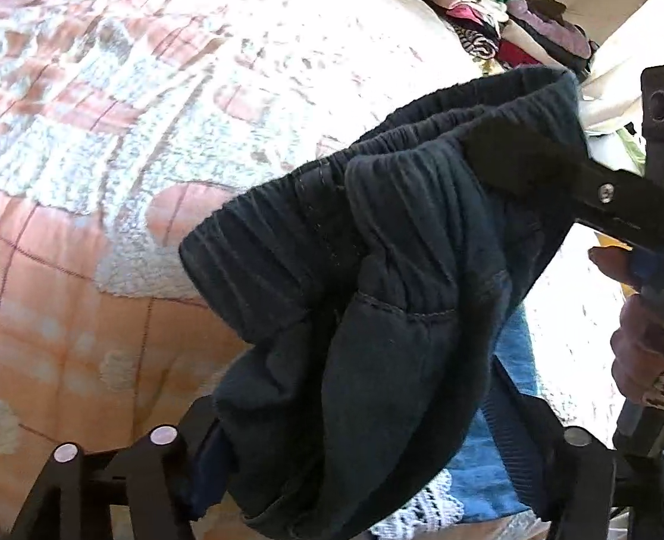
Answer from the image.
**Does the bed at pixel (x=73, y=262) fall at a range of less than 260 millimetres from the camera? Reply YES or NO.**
YES.

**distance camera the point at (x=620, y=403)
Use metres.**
0.324 metres.

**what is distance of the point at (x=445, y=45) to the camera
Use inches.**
34.9 inches.

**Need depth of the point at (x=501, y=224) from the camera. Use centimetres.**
8.8 centimetres.

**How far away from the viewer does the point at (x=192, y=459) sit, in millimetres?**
71 millimetres.

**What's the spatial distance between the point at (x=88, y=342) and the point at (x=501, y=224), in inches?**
6.7 inches.

